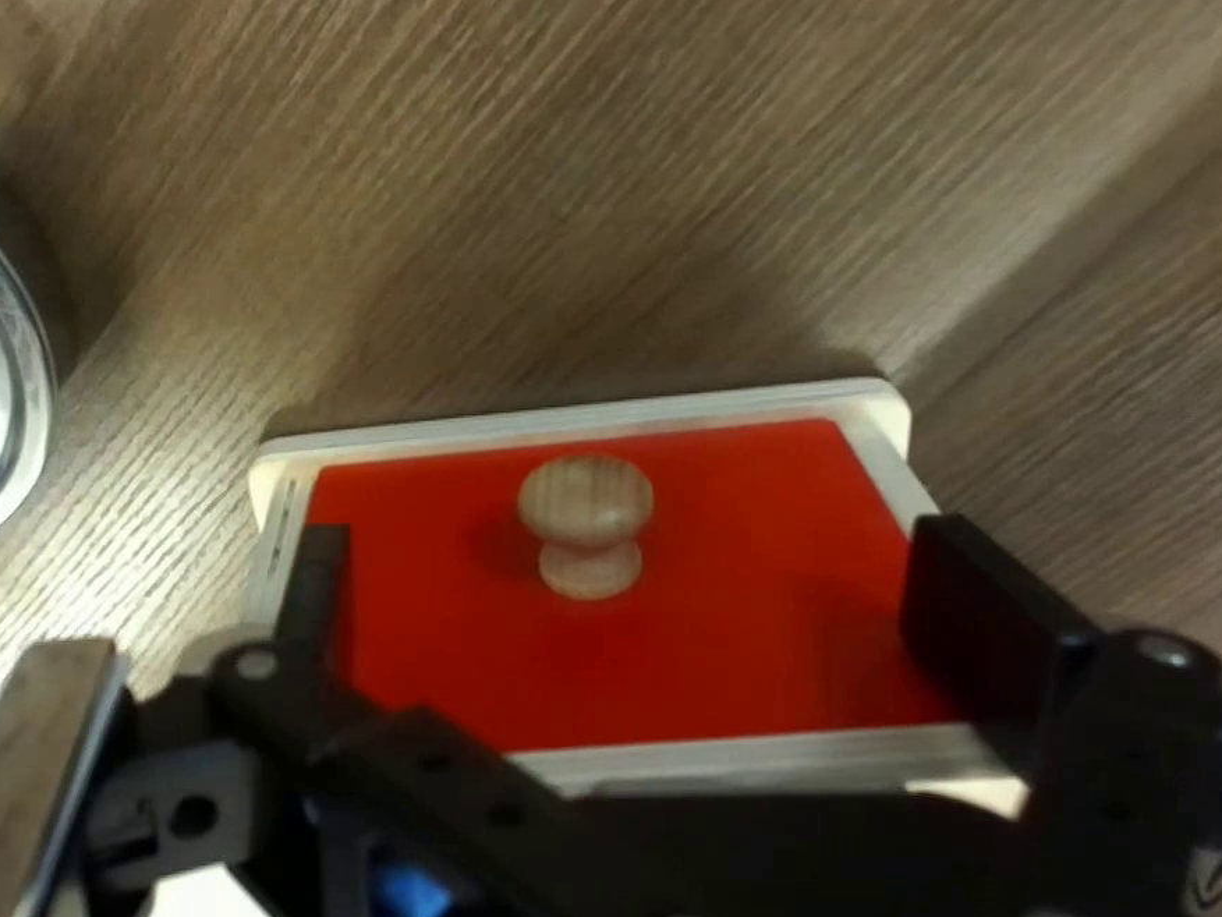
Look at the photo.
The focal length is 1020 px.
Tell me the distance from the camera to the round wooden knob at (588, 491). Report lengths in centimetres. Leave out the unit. 18.5
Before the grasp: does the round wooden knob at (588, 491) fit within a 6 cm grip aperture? yes
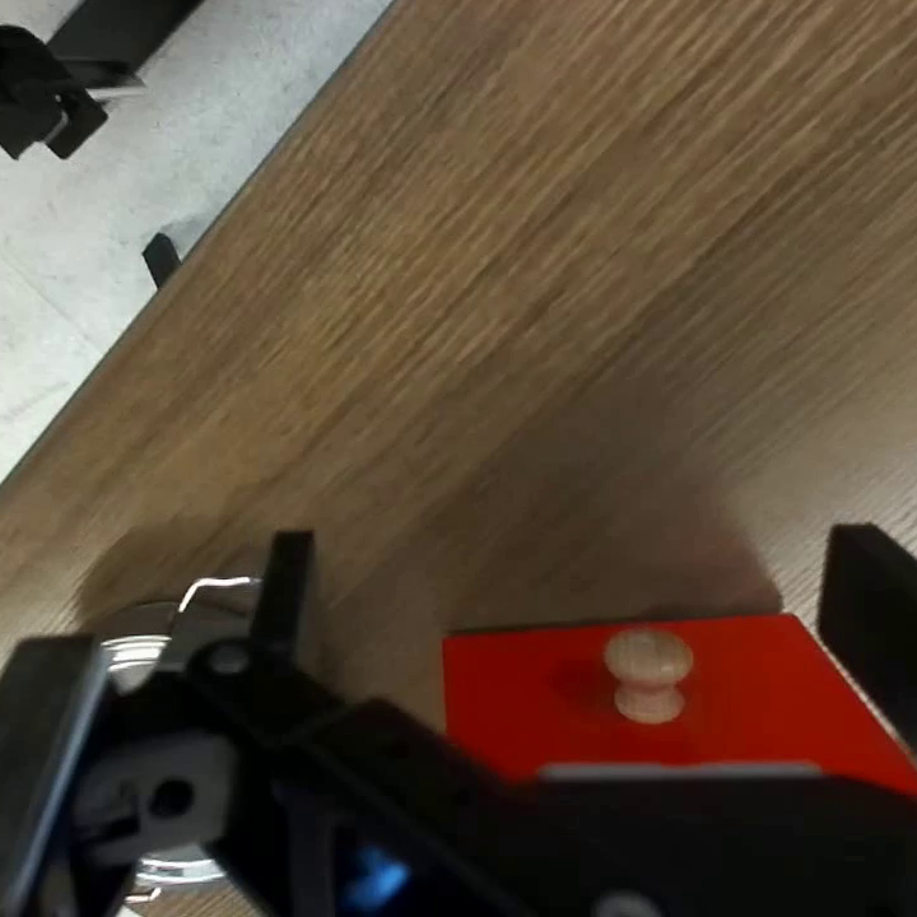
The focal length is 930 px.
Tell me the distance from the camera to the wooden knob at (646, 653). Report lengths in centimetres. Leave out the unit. 28.2
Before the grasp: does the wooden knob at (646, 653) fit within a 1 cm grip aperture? no
